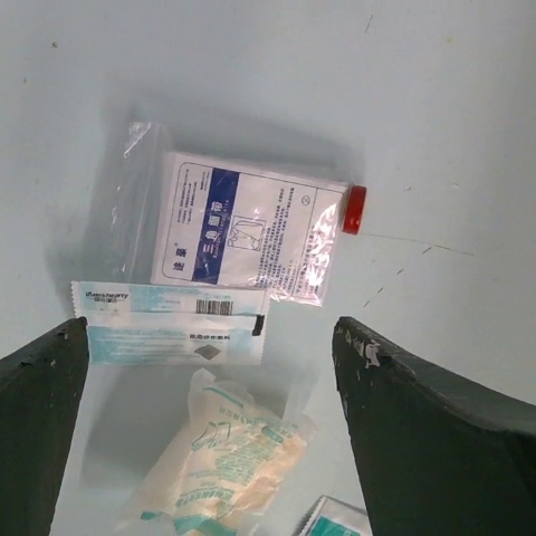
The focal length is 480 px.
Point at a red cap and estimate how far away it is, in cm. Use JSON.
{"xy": [359, 192], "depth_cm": 25.0}
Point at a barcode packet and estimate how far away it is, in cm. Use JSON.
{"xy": [159, 324], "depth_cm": 26.4}
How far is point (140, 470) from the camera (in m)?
0.298
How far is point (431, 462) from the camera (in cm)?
8.3
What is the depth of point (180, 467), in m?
0.259
